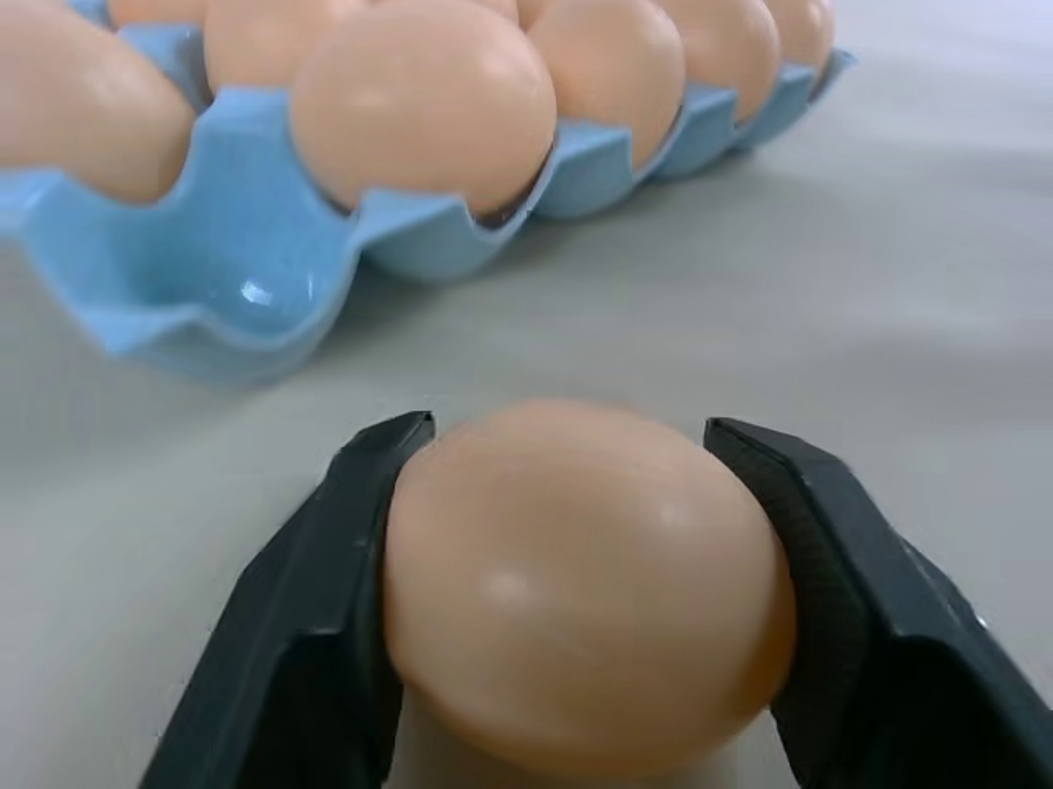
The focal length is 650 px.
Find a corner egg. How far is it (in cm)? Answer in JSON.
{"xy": [729, 36], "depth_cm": 16.6}
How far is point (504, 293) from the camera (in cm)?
14.9
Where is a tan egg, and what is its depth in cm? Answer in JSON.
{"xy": [425, 97], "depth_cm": 11.6}
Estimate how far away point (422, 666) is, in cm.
6.5
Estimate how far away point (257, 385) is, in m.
0.125
